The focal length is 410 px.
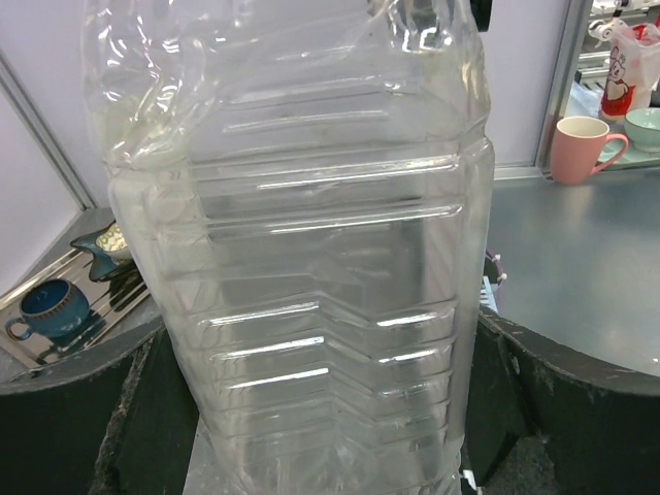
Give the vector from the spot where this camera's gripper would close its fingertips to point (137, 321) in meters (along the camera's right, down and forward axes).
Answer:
(-0.312, 0.095, 0.486)

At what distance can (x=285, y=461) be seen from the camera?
0.377ft

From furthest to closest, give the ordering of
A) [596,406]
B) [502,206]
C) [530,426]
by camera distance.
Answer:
[502,206]
[530,426]
[596,406]

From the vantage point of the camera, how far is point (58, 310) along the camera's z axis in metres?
0.598

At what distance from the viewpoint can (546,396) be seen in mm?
78

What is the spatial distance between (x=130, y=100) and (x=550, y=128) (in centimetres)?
84.0

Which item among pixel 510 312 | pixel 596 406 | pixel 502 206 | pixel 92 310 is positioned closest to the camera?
pixel 596 406

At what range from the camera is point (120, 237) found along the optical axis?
0.739m

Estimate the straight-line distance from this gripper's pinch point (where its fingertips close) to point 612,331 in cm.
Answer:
52.3

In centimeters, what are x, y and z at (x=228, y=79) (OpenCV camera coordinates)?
(-2.2, -3.4, 8.2)

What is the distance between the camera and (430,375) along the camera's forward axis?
107mm

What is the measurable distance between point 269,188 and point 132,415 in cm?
5.7

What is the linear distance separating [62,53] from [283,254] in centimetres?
88.1

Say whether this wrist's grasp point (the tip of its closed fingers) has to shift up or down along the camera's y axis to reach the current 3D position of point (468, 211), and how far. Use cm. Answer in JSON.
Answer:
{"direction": "up", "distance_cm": 2.7}

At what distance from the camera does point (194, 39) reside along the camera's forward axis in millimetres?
81

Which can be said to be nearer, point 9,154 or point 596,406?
point 596,406

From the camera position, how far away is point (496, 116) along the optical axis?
0.760 metres

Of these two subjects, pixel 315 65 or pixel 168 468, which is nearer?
pixel 315 65

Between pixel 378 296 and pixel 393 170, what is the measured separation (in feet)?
0.100

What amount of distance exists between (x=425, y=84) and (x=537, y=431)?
0.247 feet

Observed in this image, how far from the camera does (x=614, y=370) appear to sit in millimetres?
79

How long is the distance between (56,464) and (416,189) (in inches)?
3.27

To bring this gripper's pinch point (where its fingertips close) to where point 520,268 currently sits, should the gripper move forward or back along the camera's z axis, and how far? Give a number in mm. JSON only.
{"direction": "forward", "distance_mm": 469}

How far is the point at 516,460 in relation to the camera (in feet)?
0.300

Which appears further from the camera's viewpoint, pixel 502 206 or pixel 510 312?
pixel 502 206

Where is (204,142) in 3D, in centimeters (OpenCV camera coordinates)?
(-2.7, -2.2, 8.2)

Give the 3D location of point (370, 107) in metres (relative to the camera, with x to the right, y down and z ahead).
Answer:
(0.007, -0.029, 0.084)
